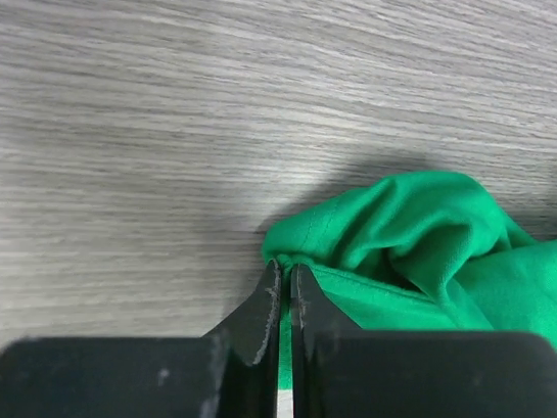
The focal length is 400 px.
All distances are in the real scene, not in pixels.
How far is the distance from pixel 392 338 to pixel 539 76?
194 mm

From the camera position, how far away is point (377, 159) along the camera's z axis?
0.160 m

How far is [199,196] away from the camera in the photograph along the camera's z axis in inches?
5.56

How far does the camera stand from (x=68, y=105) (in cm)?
12.4

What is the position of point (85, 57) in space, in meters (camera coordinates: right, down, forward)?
(-0.057, -0.045, 0.122)

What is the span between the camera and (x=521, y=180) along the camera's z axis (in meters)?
0.187

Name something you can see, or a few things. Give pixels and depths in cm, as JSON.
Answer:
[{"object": "green tee", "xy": [431, 242], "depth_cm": 14.9}]

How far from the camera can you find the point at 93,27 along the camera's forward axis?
0.398 ft

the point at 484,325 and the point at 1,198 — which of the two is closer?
the point at 1,198

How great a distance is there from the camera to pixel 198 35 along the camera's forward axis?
13.1 cm

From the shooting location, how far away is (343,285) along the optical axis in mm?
147

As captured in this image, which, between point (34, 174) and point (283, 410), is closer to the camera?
point (34, 174)

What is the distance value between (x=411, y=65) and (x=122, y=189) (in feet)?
0.382

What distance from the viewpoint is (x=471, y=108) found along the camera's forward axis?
0.556 feet

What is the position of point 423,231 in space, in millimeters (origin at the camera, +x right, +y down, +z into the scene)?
(55, 9, 149)

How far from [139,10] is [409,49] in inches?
3.82

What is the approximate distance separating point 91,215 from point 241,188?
0.050 metres
